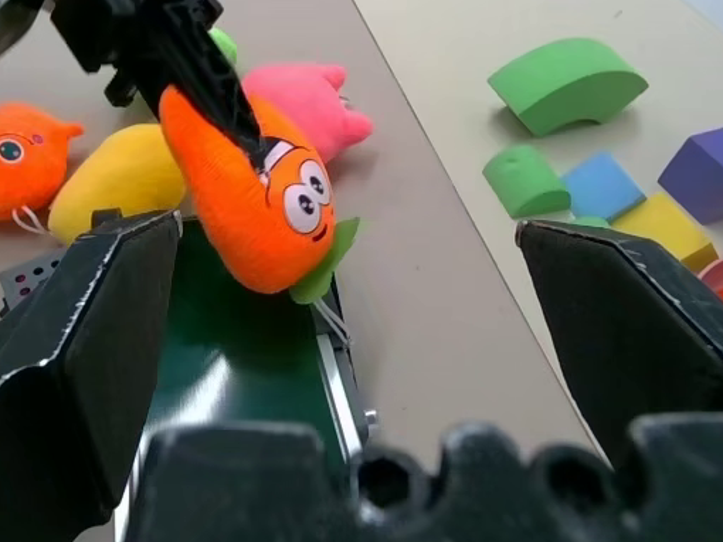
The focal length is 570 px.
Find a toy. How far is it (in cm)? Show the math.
Location: (302, 90)
Edge pixels: (277, 65), (361, 139)
Span in the image = sqrt((361 - 277)**2 + (139 - 65)**2) = 112 px
Real span ~ 8.5 cm
Distance = focal length * real span / span in the image = 570 * 8.5 / 112 = 43.3 cm
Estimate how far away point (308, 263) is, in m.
0.232
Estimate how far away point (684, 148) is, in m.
0.411
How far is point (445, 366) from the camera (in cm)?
32.2
